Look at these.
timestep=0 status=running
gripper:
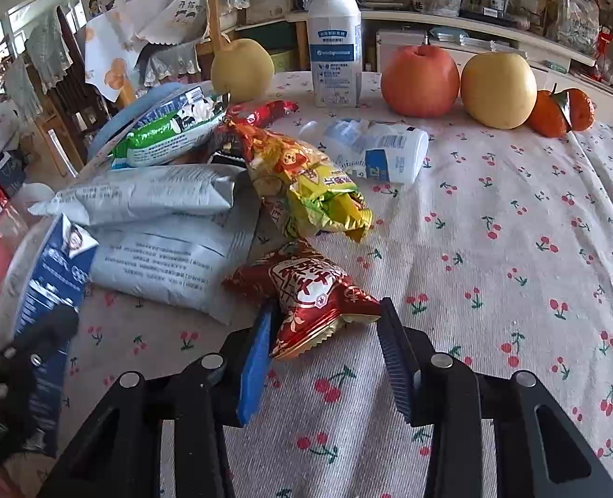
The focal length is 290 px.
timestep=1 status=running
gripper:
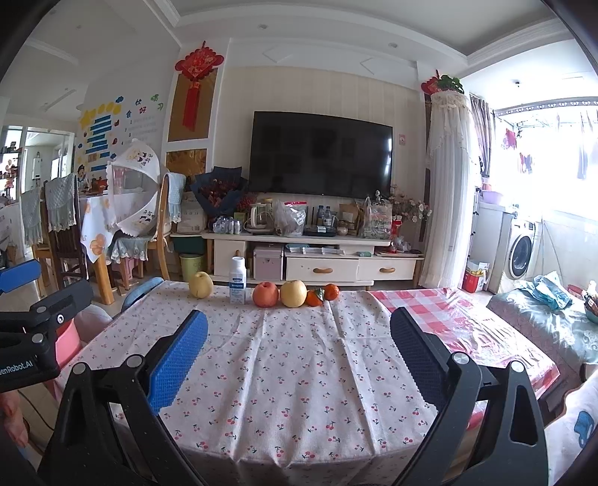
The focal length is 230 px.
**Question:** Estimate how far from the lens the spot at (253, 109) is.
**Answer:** approx. 66.7 inches

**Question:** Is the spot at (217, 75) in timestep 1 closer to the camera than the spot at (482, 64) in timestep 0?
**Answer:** no

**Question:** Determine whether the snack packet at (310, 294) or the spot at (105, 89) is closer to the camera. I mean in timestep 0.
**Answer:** the snack packet at (310, 294)

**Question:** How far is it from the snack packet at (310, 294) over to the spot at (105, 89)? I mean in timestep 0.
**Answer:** approx. 55.9 inches

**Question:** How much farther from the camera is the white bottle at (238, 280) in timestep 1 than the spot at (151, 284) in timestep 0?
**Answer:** 19.6 inches

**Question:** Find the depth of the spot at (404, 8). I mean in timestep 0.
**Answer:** approx. 33.1 inches

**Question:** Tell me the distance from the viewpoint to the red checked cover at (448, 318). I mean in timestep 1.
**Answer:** approx. 23.1 inches

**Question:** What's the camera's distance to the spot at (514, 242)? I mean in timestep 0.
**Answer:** approx. 5.5 inches

